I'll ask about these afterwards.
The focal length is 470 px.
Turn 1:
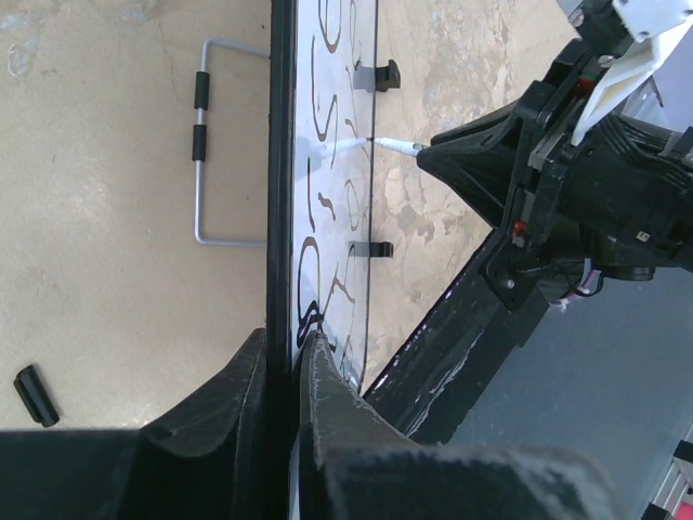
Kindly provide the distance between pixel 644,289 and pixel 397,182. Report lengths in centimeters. 43.8 cm
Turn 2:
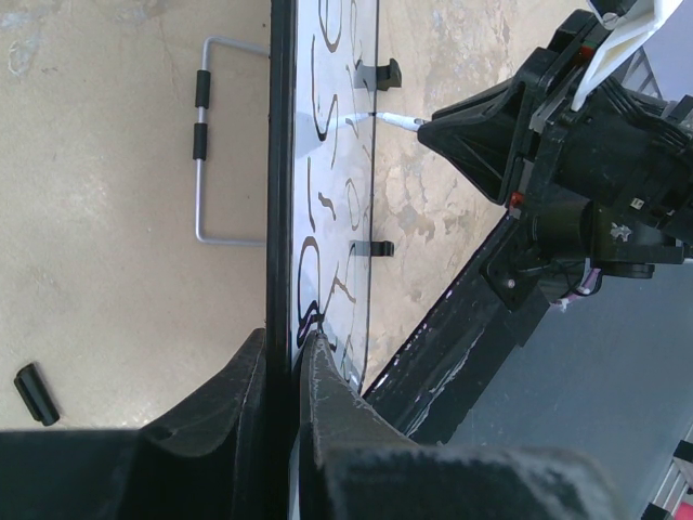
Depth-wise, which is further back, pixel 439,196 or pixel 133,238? pixel 439,196
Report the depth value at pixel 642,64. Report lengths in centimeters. 63.5 cm
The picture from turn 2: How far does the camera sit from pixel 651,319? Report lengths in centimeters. 67.7 cm
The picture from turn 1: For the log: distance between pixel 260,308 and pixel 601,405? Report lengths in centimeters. 49.6 cm
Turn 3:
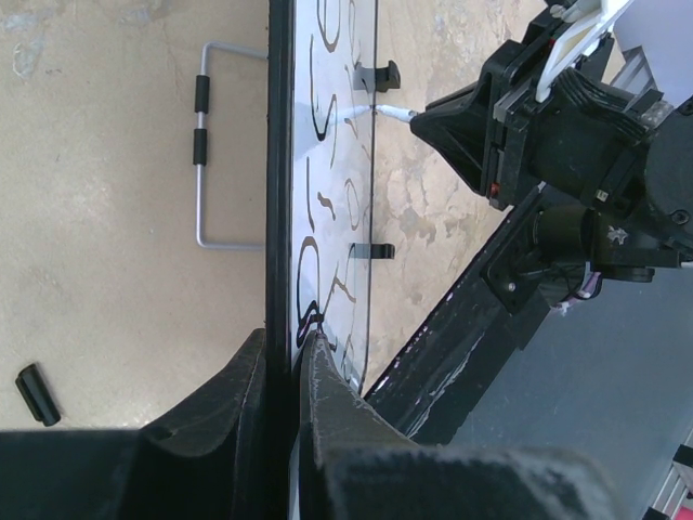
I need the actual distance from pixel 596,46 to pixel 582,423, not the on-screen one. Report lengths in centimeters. 51.1 cm
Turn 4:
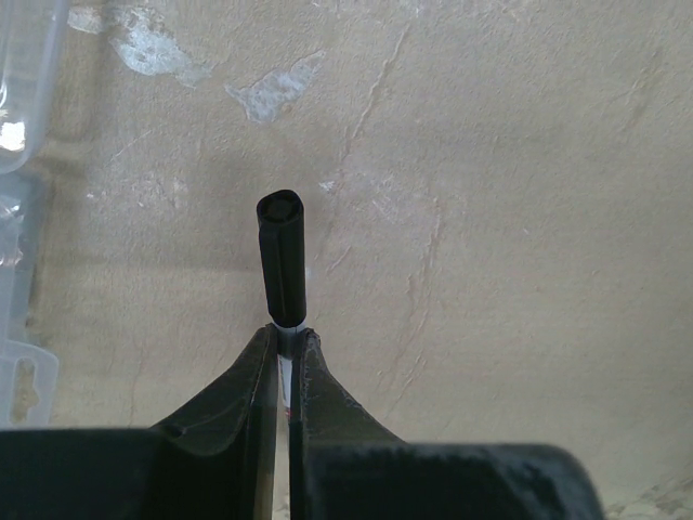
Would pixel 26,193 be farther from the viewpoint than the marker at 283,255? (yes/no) yes
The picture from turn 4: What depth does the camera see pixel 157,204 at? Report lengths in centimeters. 15.1 cm
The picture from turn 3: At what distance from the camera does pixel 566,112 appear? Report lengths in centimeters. 23.6 cm
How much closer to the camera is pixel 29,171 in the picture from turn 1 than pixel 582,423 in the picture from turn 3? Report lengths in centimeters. 32.0 cm
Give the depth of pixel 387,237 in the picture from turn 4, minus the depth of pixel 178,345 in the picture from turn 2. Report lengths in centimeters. -16.9 cm
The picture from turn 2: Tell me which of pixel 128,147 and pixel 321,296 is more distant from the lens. pixel 128,147
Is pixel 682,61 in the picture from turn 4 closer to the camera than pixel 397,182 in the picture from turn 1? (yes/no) yes
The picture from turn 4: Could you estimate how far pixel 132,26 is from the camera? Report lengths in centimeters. 12.5 cm
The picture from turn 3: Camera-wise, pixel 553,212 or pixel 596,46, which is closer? pixel 596,46
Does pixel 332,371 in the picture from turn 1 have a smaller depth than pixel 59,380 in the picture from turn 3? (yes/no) yes
